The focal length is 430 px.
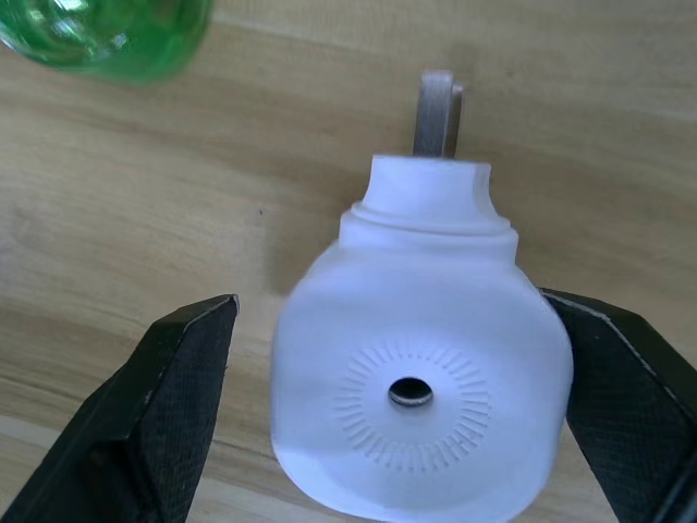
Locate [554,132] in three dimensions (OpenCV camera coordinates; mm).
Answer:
(49, -31, 102)

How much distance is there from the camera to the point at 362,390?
0.266 ft

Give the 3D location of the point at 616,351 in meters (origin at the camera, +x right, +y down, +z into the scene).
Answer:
(0.046, 0.016, 0.073)

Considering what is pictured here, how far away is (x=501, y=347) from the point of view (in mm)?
74

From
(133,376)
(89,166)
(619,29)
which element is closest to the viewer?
(133,376)

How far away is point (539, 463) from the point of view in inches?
3.13

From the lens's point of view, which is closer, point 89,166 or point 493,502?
point 493,502

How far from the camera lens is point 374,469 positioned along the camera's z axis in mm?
83

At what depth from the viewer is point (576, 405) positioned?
8.5cm

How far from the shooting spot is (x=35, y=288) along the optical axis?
135 millimetres

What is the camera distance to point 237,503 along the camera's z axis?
148 millimetres

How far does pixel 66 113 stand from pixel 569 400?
14.6 centimetres

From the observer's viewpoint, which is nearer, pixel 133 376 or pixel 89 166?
pixel 133 376

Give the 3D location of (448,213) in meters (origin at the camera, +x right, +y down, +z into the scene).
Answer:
(0.018, -0.009, 0.079)

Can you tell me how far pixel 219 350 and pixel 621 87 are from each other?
109 mm

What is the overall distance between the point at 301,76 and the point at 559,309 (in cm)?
8.2

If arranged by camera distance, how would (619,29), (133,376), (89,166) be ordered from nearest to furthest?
(133,376), (619,29), (89,166)

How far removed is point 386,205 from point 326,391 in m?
0.037

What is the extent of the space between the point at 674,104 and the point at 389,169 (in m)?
0.072

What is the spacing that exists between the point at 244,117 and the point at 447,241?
0.219 feet

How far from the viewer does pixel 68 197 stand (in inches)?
4.91

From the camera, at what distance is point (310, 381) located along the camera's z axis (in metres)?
0.081

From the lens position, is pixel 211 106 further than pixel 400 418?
Yes
